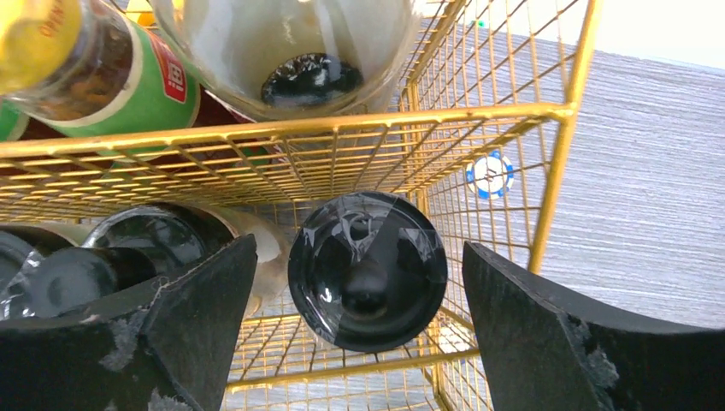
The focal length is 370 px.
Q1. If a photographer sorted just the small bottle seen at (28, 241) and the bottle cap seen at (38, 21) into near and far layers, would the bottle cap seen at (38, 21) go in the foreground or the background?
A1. The foreground.

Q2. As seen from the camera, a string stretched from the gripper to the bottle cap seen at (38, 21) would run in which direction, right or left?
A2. Left.

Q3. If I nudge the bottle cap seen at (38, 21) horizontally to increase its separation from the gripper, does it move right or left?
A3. Left.

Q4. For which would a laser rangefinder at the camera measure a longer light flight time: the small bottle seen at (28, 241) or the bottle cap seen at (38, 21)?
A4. The small bottle.

